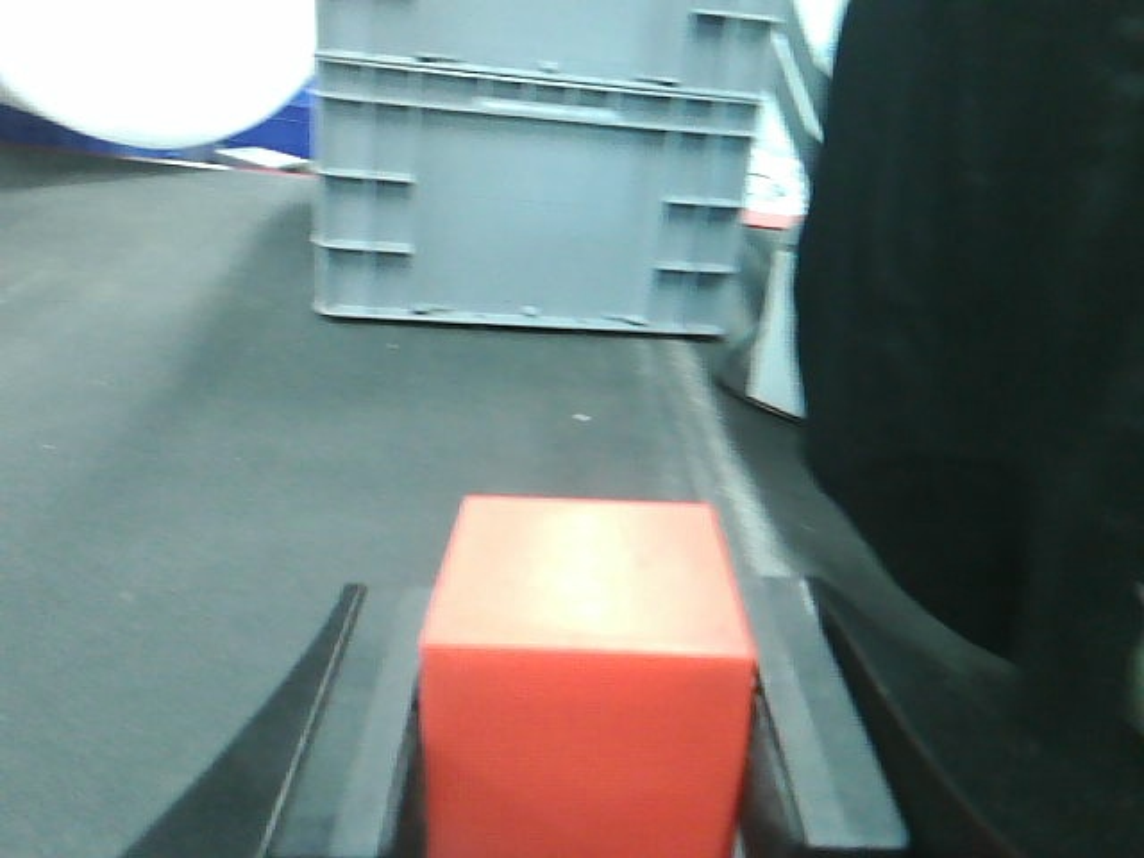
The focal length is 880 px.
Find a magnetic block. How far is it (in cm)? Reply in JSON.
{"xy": [587, 687], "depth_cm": 8.6}
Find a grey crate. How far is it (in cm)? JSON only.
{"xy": [519, 215], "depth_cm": 82.5}
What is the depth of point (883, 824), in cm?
7.9
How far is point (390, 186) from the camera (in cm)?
79.9
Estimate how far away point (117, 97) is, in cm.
121.7
